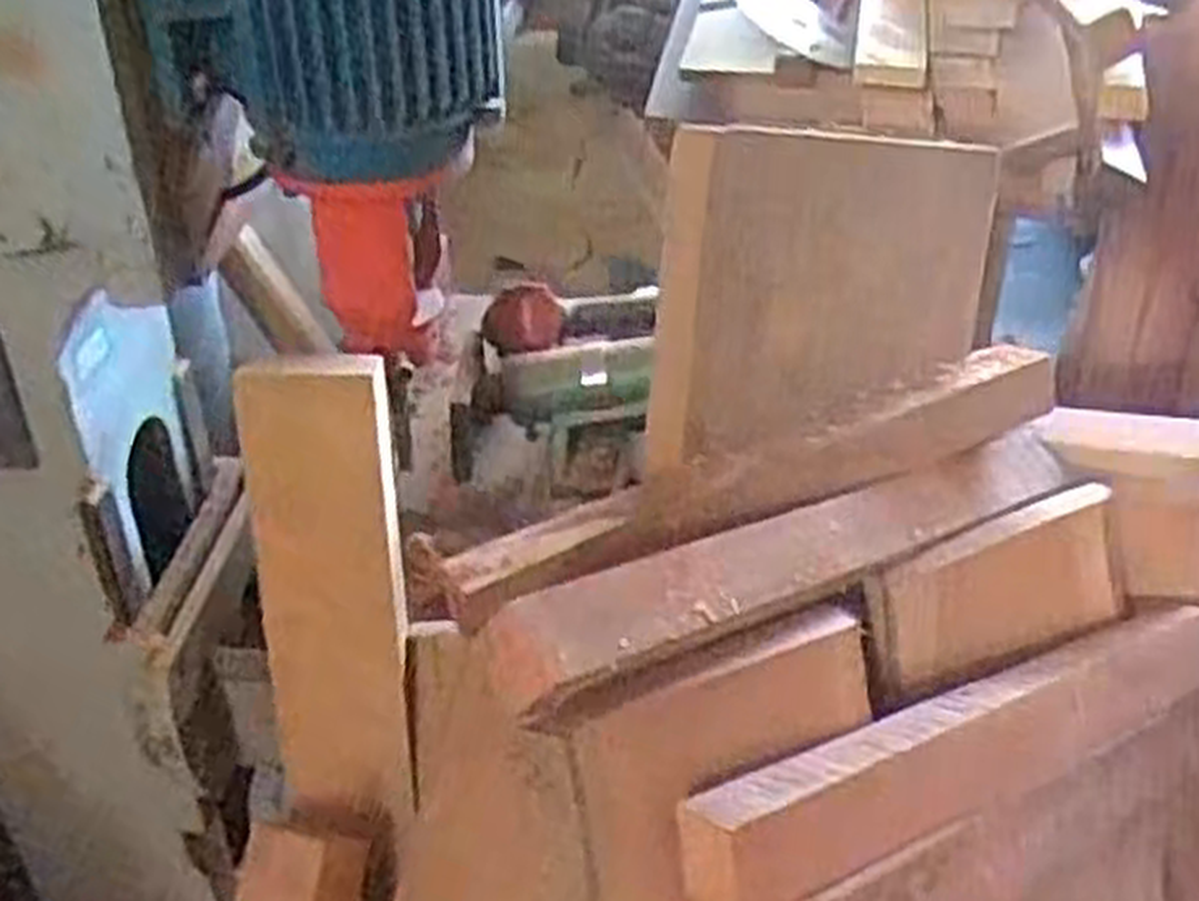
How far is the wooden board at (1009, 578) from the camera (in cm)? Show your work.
Endpoints: (871, 645), (1111, 543)
Real size ≈ 16.6 cm
Apparent size = √((1111 − 871)² + (645 − 543)²) = 261 px
Focal length ≈ 1240 px
Distance from the camera = focal length × real size ÷ apparent size = 1240 × 16.6 ÷ 261 = 78.9 cm
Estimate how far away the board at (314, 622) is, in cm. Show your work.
Endpoints: (311, 357), (352, 811)
Real size ≈ 28.6 cm
Apparent size = √((352 − 311)² + (811 − 357)²) = 456 px
Distance from the camera = focal length × real size ÷ apparent size = 1240 × 28.6 ÷ 456 = 77.8 cm
